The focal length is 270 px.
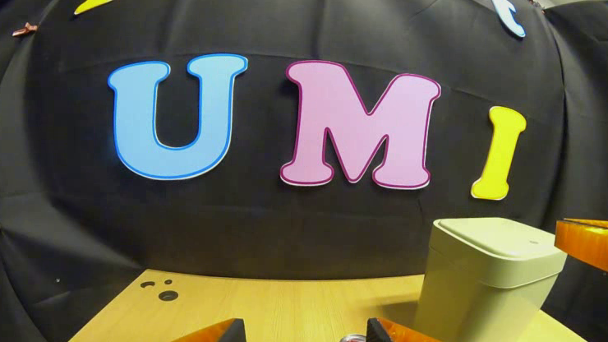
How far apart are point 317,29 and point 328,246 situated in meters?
0.600

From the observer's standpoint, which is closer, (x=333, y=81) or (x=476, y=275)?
(x=476, y=275)

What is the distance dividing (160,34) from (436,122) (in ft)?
2.354

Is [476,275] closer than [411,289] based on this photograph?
Yes

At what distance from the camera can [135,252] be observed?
595 mm

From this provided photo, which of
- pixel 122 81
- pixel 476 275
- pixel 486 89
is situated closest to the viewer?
pixel 476 275

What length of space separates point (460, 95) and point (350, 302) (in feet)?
2.158

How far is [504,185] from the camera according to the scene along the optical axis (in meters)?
0.597

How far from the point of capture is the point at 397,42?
544 millimetres

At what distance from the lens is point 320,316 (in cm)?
51.1

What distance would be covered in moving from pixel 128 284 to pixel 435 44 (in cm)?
113.6

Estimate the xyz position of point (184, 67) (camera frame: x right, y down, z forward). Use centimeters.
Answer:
(-26.9, -27.8, 51.8)

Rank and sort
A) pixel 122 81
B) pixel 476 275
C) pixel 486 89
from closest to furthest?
pixel 476 275, pixel 122 81, pixel 486 89

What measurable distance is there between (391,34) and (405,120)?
0.254 meters

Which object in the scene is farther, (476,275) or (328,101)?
(328,101)

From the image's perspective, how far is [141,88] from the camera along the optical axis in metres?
0.507

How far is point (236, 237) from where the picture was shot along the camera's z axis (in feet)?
1.995

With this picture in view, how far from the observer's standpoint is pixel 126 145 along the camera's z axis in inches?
20.44

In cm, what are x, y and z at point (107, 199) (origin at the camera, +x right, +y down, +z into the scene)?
(-51.1, 6.2, 54.1)

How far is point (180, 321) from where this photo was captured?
0.441 metres

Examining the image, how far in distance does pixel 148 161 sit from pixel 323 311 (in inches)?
22.47

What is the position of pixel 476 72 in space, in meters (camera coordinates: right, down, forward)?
(0.449, -0.317, 0.547)

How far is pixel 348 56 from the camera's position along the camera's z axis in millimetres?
544
